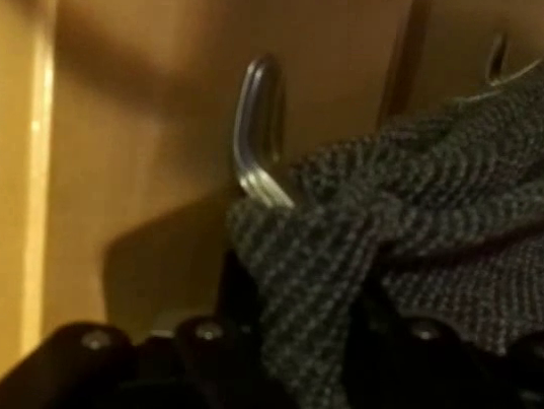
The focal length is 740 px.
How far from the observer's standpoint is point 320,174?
183 millimetres

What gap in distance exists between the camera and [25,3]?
0.121 m

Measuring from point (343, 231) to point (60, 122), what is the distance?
0.211 feet

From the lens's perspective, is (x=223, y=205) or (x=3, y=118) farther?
(x=223, y=205)

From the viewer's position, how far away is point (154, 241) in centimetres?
15.9

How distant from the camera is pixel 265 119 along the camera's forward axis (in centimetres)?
17.1

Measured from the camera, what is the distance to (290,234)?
159 millimetres

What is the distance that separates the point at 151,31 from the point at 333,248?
0.058 meters

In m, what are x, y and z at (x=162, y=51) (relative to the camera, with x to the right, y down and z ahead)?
(-0.021, -0.030, 0.144)

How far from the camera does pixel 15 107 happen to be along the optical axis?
5.01 inches

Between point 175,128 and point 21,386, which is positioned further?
point 175,128

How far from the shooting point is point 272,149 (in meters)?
0.174

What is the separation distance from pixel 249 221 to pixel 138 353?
5.2cm

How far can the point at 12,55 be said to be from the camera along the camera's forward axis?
12.4cm

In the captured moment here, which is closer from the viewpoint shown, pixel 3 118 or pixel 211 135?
pixel 3 118

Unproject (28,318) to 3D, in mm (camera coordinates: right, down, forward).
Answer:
(-49, 23, 144)
